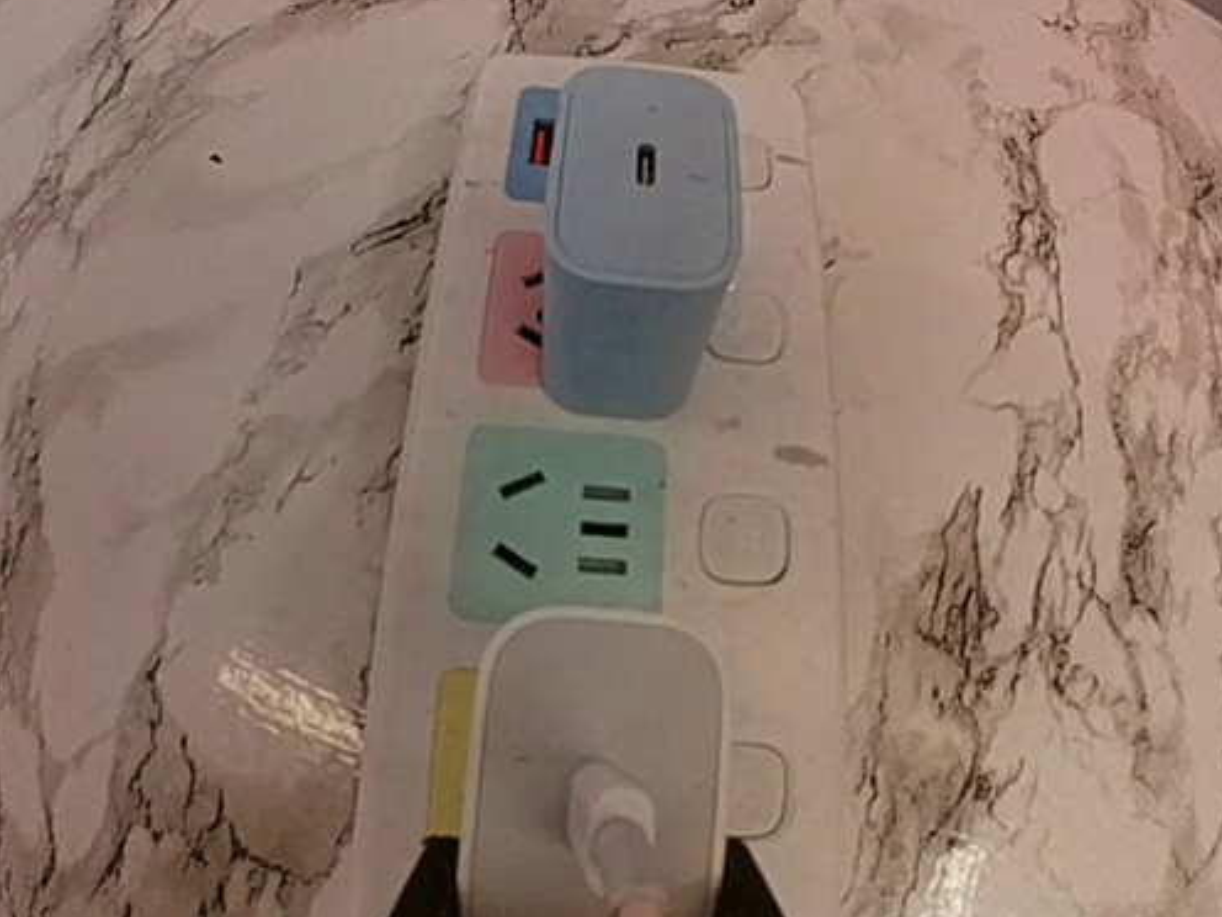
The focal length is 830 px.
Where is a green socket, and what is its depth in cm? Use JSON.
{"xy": [560, 509], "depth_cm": 13.8}
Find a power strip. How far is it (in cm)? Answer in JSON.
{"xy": [698, 513], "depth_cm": 13.9}
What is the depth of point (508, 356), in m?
0.149
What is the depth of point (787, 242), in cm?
16.3
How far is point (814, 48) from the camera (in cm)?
23.0
